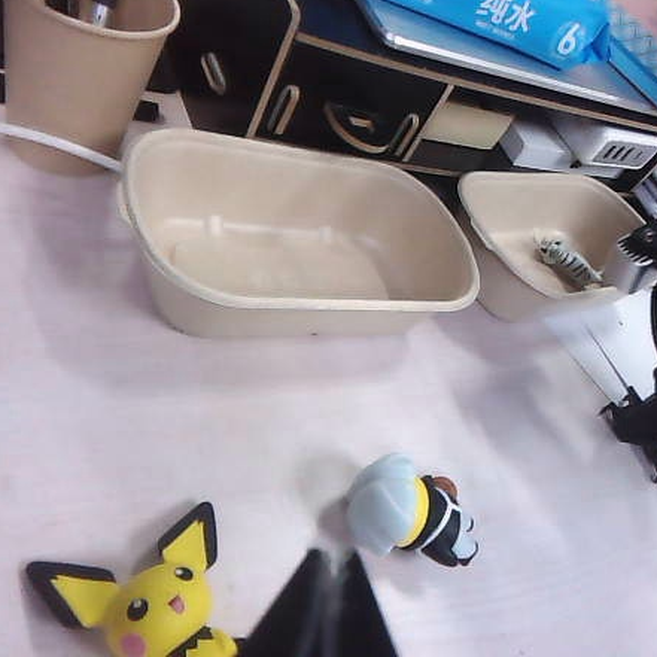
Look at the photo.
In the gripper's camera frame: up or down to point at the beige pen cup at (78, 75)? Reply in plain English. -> Up, toward the beige pen cup at (78, 75).
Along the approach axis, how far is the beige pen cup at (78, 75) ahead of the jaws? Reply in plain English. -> Still 24.5 centimeters.
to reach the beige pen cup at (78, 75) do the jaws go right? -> no
